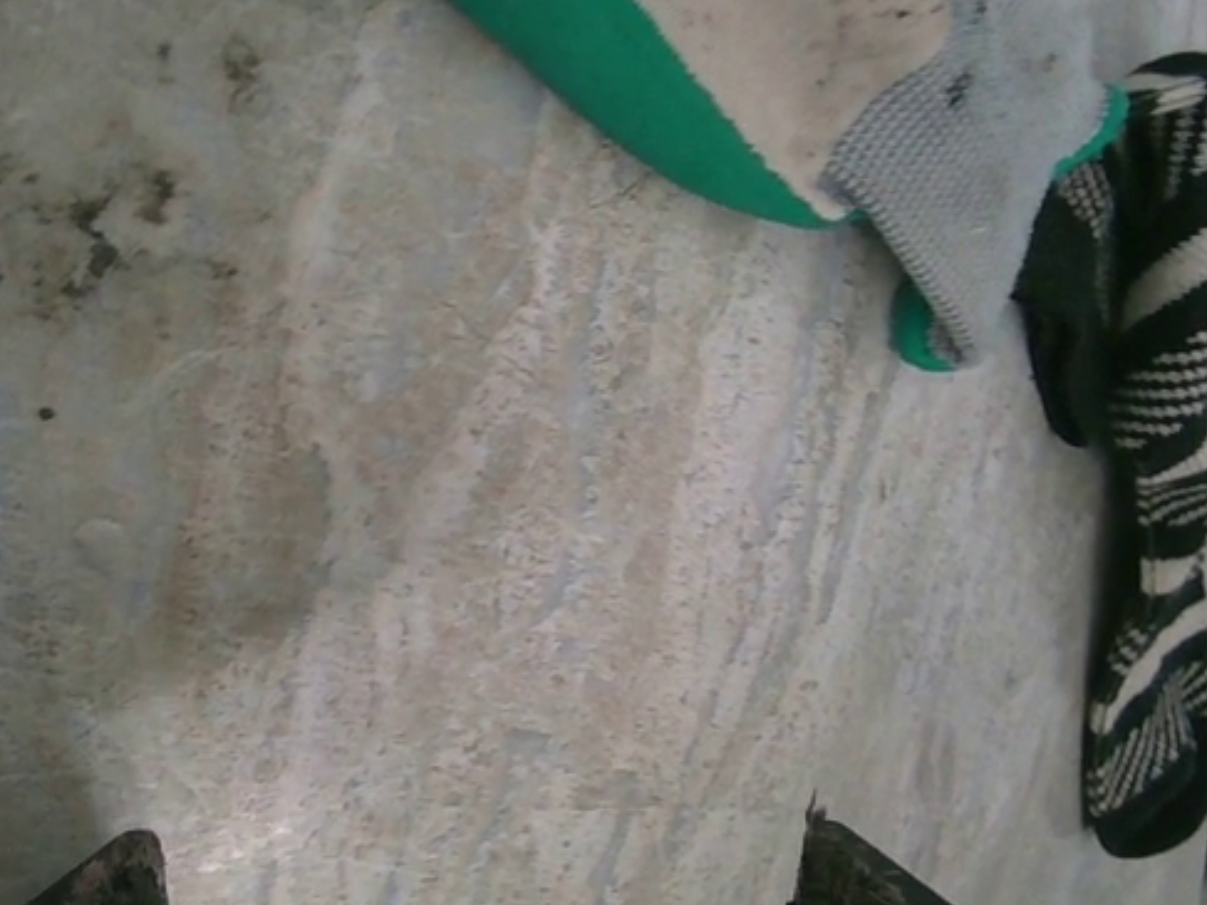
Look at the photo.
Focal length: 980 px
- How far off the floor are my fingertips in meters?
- approximately 0.029 m
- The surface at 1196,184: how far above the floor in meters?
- approximately 0.021 m
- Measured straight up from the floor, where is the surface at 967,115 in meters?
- approximately 0.021 m
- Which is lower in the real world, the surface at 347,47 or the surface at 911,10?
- the surface at 347,47
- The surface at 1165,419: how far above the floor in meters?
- approximately 0.019 m
